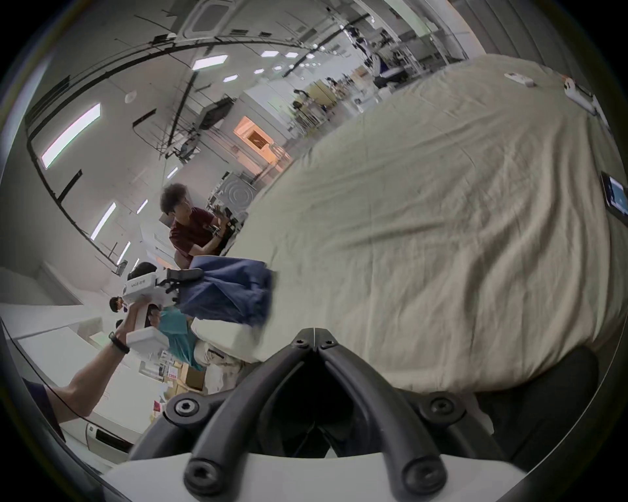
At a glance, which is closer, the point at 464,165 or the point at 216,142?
the point at 464,165

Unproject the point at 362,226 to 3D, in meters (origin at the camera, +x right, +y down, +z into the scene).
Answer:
(0.084, -0.043, 0.313)

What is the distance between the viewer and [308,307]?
0.296 metres

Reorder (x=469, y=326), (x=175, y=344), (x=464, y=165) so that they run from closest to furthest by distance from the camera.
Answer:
1. (x=469, y=326)
2. (x=464, y=165)
3. (x=175, y=344)

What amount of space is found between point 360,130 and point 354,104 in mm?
4471

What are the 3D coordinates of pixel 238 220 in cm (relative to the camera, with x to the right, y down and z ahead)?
(-48.6, -20.1, 112.5)

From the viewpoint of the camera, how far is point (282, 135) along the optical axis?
628.0 centimetres

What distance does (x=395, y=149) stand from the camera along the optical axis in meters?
0.371

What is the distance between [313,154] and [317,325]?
872mm

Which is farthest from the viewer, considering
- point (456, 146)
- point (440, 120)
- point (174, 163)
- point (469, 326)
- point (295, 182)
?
point (174, 163)

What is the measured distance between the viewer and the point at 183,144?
544.5 centimetres

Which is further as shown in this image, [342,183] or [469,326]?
[342,183]

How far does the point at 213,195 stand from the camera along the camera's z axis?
2452 mm

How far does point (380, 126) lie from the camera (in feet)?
1.669

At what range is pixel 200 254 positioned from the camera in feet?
3.955

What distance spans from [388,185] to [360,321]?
0.821 feet

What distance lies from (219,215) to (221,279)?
0.904 meters

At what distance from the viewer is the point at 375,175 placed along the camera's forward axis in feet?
1.219

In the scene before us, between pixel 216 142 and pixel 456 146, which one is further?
pixel 216 142

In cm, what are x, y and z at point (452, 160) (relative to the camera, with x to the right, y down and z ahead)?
(23.5, -15.5, 23.4)

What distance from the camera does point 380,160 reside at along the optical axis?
0.390m

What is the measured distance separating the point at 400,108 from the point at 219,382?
6.903ft

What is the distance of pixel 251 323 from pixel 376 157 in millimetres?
496
